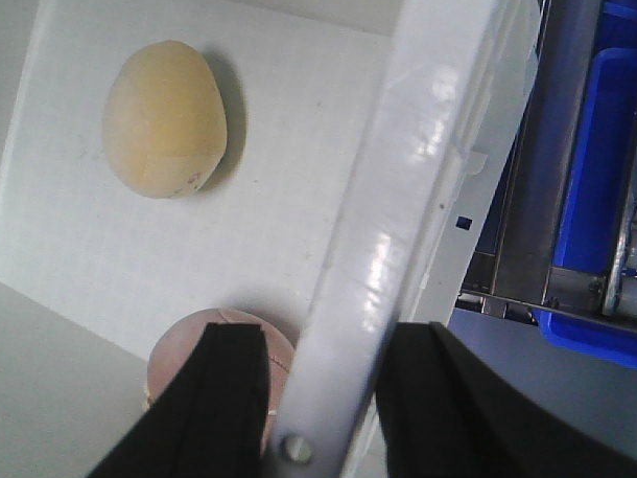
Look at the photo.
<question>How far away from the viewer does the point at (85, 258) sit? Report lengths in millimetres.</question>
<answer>394</answer>
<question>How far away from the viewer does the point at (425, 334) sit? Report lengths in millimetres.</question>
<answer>102</answer>
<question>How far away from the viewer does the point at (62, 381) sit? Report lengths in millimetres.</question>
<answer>331</answer>
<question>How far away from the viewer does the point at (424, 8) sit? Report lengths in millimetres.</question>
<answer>84</answer>
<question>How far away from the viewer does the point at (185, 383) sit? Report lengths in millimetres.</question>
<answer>85</answer>
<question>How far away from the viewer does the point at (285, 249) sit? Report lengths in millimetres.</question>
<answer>329</answer>
